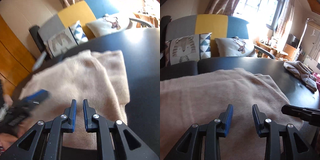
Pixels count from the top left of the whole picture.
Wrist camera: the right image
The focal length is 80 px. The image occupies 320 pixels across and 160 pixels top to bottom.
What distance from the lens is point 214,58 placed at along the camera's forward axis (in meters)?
0.371

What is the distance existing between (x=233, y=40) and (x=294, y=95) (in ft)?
2.556

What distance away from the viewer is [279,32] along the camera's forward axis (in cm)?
130.6

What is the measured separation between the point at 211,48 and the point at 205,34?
17.3cm

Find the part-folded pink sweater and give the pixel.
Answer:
(214, 93)

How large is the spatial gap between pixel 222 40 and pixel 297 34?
2.746 meters

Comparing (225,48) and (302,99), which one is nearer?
(302,99)

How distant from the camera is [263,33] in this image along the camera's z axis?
1.320 meters

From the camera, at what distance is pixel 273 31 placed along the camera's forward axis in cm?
138.3

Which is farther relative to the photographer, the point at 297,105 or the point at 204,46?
the point at 204,46

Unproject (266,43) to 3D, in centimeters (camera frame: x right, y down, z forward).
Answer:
(50.2, -72.1, 127.4)

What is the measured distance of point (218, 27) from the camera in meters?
0.697

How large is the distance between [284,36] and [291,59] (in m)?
0.761

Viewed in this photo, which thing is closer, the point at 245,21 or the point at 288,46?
the point at 245,21

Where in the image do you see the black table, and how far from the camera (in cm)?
(299, 78), 45.1 cm

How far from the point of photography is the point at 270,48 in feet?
3.776

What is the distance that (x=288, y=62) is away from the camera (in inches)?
21.95

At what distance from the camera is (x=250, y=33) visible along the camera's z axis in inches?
43.86

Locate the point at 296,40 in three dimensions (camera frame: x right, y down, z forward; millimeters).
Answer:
(1979, -1464, 1894)
